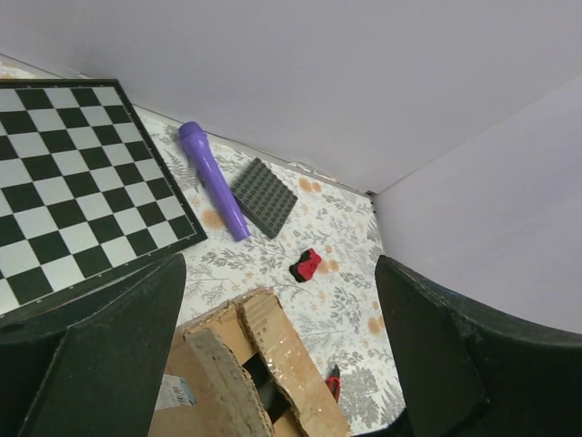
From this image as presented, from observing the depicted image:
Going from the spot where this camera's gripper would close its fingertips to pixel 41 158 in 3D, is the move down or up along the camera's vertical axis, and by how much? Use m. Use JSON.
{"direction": "up", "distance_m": 0.101}

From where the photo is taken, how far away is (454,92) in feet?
2.38

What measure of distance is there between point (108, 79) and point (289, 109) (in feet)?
1.08

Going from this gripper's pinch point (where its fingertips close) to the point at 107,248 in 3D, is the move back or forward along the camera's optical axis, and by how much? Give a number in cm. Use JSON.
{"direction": "forward", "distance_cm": 32.3}

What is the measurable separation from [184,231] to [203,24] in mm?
317

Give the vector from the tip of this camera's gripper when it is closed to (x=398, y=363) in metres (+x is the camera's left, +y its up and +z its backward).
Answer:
(-0.041, -0.031, 0.027)

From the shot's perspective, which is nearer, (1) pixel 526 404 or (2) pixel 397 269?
(1) pixel 526 404

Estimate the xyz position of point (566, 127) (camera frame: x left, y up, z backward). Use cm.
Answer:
(-57.0, 18.9, -71.1)

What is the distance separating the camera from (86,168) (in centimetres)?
50.1

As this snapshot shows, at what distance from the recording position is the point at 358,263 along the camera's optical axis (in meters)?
0.85

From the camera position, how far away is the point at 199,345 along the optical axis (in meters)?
0.28

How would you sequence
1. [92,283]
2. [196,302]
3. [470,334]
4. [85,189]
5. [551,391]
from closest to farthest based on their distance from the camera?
1. [551,391]
2. [470,334]
3. [92,283]
4. [85,189]
5. [196,302]

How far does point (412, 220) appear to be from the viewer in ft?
3.11

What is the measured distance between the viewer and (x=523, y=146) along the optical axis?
769 mm

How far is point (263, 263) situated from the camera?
26.01 inches

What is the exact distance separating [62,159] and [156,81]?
0.22 m

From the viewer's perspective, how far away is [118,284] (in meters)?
0.11

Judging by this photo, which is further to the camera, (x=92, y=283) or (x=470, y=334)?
(x=92, y=283)

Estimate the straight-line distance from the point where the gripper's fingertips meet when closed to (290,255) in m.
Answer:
0.57

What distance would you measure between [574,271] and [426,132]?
40.7 centimetres

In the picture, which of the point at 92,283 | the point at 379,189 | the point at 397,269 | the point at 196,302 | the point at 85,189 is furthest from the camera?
the point at 379,189

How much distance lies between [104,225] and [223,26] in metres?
0.34

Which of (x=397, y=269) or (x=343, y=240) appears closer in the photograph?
(x=397, y=269)

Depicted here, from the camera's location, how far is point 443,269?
0.85 m

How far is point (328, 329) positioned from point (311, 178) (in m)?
0.36

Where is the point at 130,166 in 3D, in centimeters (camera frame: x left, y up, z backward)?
(23.7, 8.6, -54.7)

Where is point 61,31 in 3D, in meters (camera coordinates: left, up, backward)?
(0.326, 0.278, -0.516)
